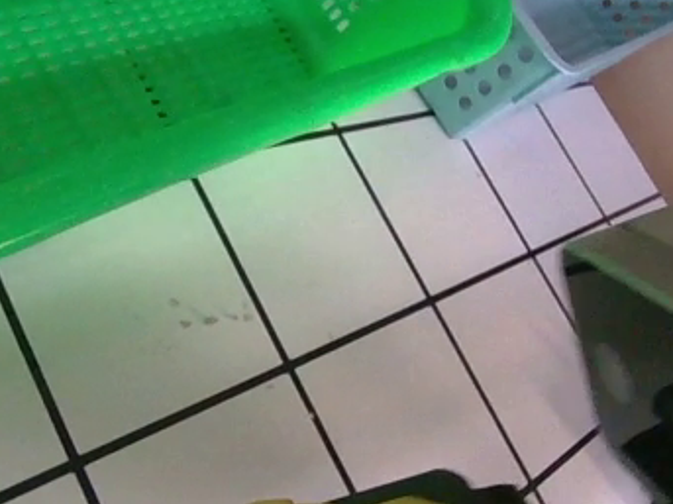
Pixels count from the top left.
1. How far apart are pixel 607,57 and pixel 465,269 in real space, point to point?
about 0.146m
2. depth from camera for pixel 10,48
about 0.301m
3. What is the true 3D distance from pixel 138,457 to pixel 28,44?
about 0.172m
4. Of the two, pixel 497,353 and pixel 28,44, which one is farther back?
pixel 497,353
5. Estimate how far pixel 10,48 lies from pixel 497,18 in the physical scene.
about 0.209m
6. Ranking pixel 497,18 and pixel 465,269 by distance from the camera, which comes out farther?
pixel 465,269
